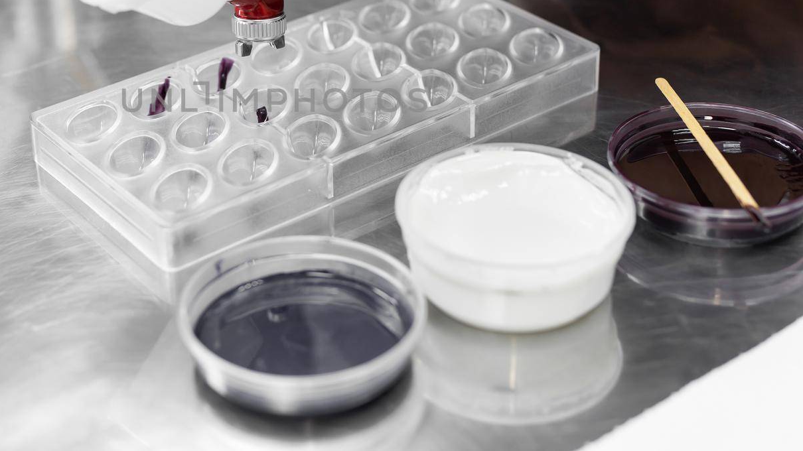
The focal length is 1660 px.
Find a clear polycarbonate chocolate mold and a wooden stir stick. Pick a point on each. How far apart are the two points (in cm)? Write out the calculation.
Clear polycarbonate chocolate mold: pixel (304, 117), depth ≈ 79.1 cm
Wooden stir stick: pixel (714, 155), depth ≈ 73.0 cm
Offset across the image ≈ 18.0 cm
Depth offset = 79.1 - 73.0 = 6.1 cm
Straight-line distance = sqrt(offset across the image^2 + depth offset^2) = sqrt(18.0^2 + 6.1^2) = 19.0 cm
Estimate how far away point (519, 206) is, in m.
0.701
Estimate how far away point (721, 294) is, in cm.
69.7
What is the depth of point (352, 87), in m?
0.820
